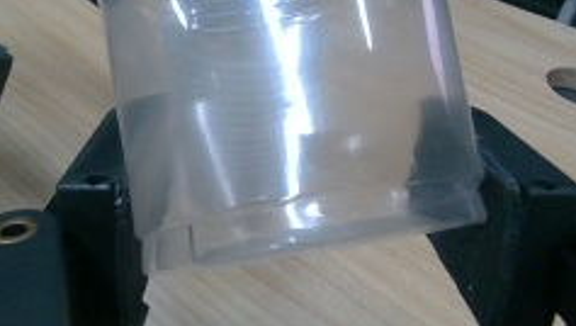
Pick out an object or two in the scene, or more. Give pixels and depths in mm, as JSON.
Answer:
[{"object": "cup", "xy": [285, 42], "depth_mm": 68}]

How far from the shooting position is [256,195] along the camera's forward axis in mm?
68

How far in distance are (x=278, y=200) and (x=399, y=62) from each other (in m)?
0.025

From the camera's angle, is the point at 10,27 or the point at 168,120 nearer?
the point at 168,120

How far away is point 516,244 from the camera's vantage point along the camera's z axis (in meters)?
0.077

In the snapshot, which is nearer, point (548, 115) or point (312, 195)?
point (312, 195)

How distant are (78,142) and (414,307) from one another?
0.618ft

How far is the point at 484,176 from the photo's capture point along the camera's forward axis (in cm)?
8.0

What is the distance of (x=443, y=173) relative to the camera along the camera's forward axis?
0.074 meters

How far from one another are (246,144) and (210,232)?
0.48 inches

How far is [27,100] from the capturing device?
0.988ft

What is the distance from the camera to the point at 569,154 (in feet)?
1.057

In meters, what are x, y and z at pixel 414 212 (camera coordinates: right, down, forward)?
(0.016, 0.006, 0.071)

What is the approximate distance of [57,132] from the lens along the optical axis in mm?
285

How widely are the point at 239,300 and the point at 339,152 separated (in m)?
0.171

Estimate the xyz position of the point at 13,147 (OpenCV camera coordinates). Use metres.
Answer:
(-0.148, -0.008, 0.273)

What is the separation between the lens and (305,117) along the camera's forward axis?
69mm

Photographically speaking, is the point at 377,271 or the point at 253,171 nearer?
the point at 253,171
